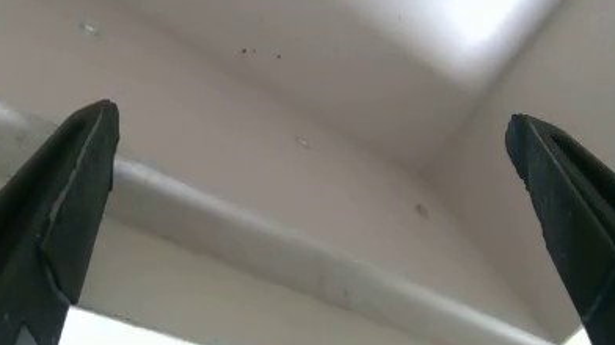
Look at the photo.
Seen from the camera, the spot at (593, 270) lies at a depth of ninety-seven millimetres.
Between the spot at (438, 167) and the spot at (540, 96), the one lying at greater depth is the spot at (438, 167).
Of the two, the spot at (209, 13) and the spot at (443, 188), the farther is the spot at (443, 188).
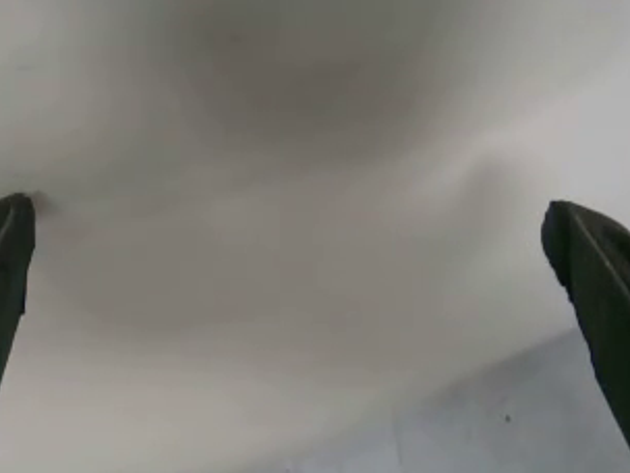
Seen from the camera, the spot at (492, 63) lies at a depth of one hundred eighty-seven millimetres.
Between the spot at (535, 428) and the spot at (548, 50), the one lying at greater depth is the spot at (535, 428).
Of the two, the spot at (446, 34) and the spot at (519, 453), the farther is the spot at (519, 453).
